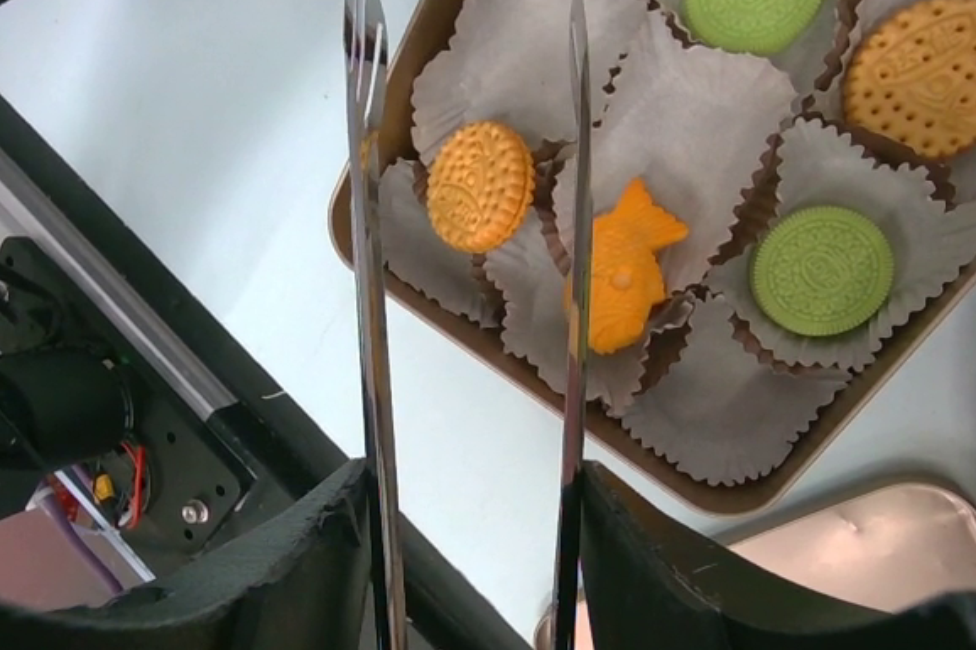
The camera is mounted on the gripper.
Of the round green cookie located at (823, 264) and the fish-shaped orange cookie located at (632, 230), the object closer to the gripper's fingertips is the fish-shaped orange cookie.
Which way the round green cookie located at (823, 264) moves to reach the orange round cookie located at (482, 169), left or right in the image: left.
